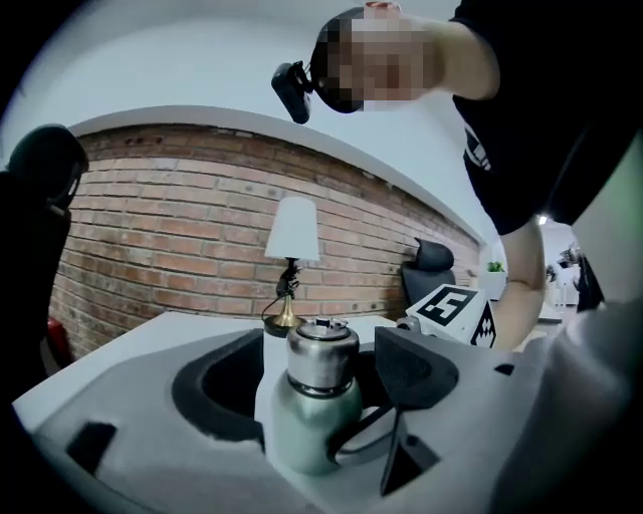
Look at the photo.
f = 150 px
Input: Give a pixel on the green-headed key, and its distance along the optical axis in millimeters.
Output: Not visible.
Input: depth from camera for the steel lid
Report lengths in millimeters. A rough figure will do. Leave out the unit.
Output: 87
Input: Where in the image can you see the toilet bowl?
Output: Not found.
